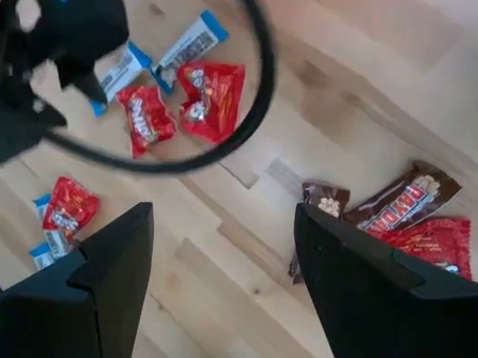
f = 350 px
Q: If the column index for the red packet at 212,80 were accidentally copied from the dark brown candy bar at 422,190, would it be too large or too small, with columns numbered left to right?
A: Too large.
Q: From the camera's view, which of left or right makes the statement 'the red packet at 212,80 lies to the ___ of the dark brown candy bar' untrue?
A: Right.
